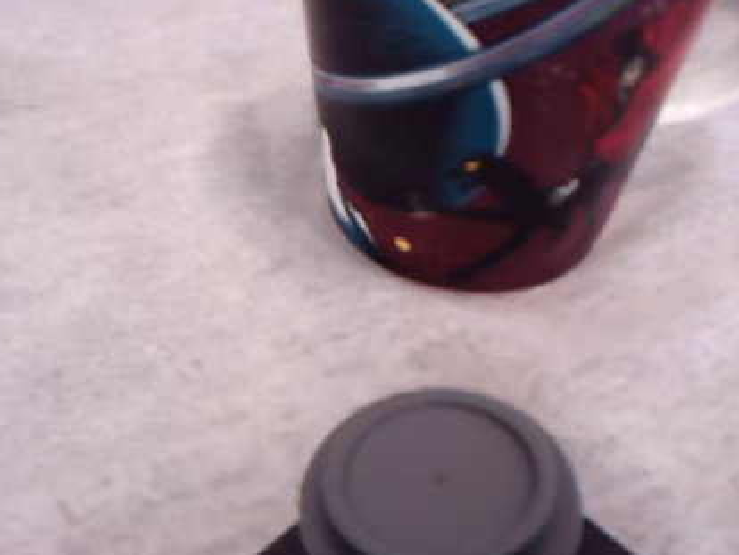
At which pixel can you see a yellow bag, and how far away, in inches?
I'd need a view that shows the yellow bag, and this one doesn't.
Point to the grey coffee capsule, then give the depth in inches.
438,513, 3.4 inches
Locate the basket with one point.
I can't see the basket here.
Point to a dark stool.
I'd need a view that shows the dark stool, and this one doesn't.
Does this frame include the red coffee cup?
Yes.
